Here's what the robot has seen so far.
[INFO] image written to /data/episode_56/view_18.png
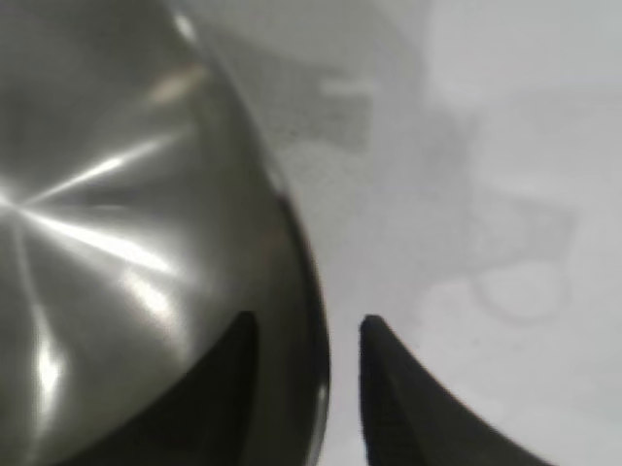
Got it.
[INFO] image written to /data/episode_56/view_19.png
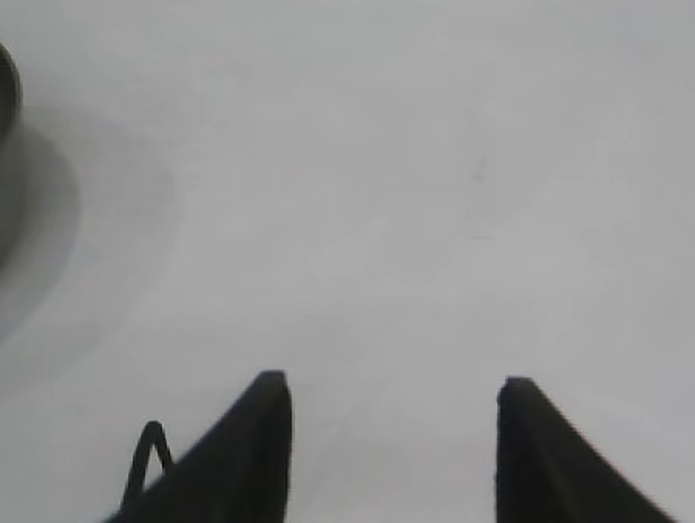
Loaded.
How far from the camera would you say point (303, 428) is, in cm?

roughly 31.7 cm

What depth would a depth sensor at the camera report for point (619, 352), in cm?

roughly 32.5 cm

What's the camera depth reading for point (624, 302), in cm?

roughly 34.0 cm

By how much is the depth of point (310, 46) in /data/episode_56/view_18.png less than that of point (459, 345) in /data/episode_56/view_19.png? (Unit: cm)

19.0 cm

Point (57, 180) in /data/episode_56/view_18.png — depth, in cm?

roughly 14.9 cm

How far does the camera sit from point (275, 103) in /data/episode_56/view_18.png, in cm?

roughly 15.1 cm

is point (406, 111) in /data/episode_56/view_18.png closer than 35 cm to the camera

yes

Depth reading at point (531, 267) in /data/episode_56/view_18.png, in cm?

roughly 16.8 cm

